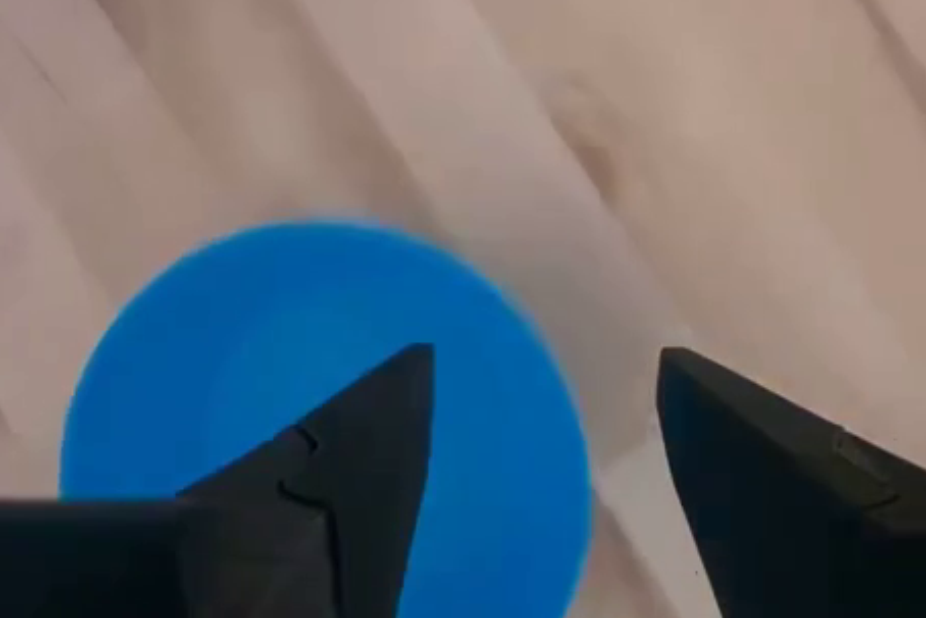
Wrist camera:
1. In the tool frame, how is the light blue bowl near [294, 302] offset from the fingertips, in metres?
left 0.067, down 0.021, forward 0.071
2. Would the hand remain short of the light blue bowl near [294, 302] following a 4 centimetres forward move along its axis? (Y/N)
Y.
